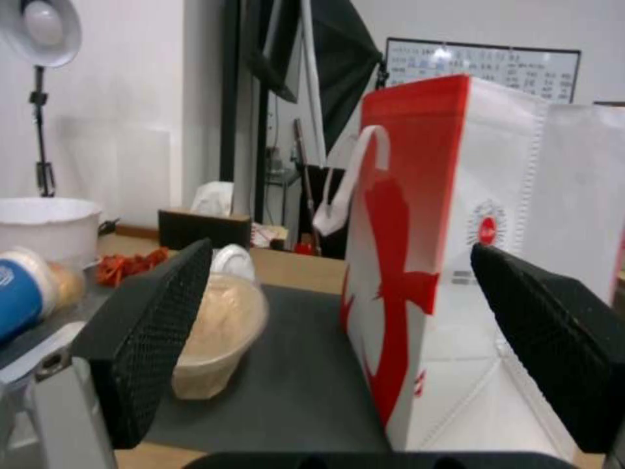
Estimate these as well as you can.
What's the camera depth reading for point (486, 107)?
Around 249 mm.
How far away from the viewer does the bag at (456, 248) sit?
Around 263 mm.
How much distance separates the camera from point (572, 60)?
Around 2364 mm.
